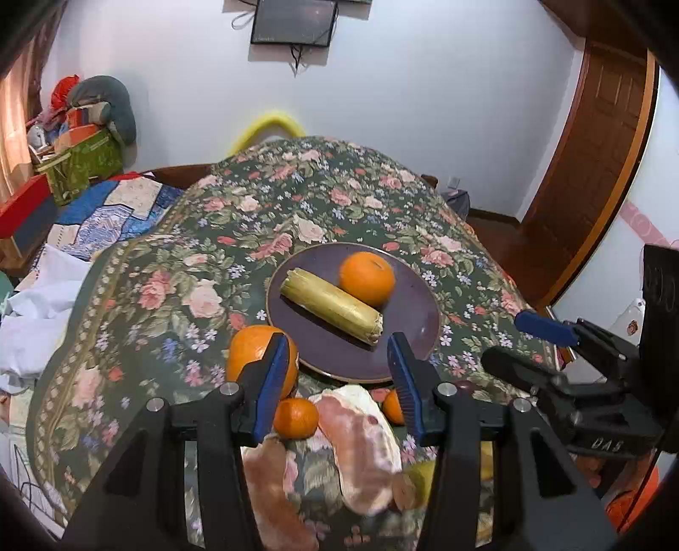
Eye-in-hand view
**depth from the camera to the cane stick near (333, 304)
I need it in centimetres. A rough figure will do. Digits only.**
25

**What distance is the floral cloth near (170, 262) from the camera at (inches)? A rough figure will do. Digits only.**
11

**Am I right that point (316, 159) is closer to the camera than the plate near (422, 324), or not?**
no

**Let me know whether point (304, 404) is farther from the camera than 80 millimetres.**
yes

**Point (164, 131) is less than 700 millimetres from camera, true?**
no

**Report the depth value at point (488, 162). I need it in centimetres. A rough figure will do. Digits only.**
161

